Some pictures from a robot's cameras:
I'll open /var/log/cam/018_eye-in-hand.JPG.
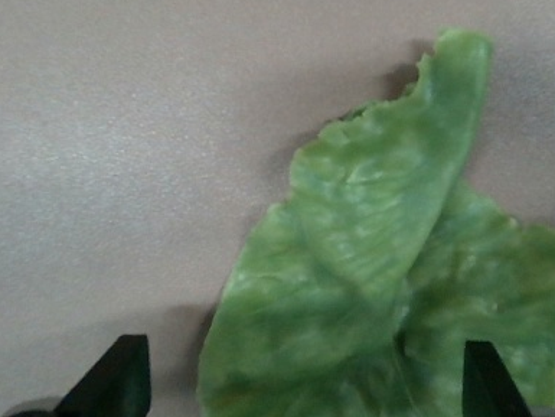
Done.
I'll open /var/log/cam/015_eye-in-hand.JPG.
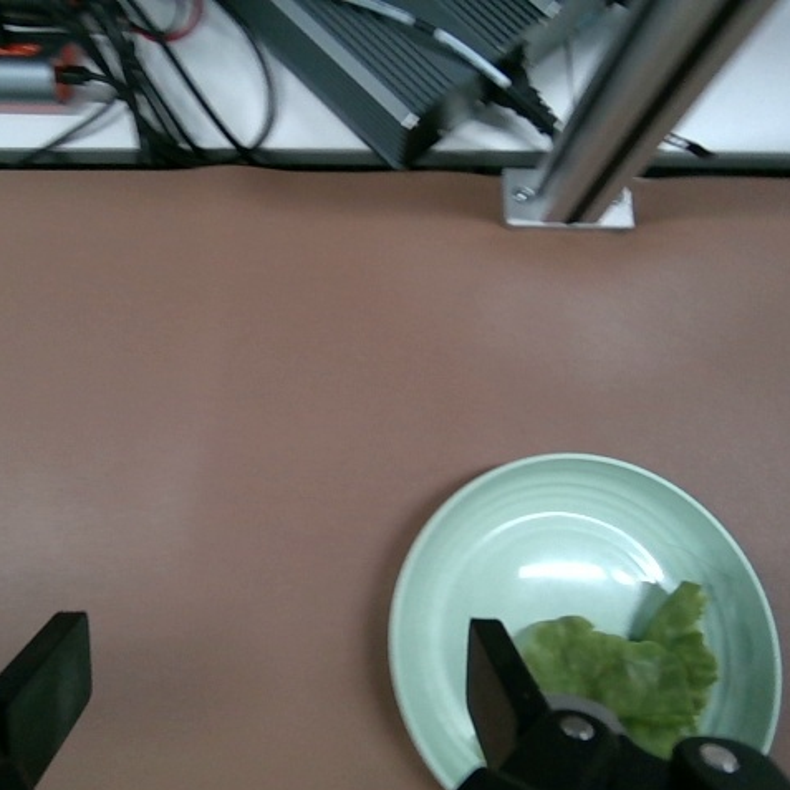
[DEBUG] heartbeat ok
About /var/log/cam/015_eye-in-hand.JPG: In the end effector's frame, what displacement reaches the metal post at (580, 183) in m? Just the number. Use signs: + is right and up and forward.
0.158, 0.170, 0.216

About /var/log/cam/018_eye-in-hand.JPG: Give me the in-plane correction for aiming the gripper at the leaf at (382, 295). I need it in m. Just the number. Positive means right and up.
0.022, 0.023

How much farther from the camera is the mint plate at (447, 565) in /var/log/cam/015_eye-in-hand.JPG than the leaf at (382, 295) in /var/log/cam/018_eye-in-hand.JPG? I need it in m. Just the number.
0.190

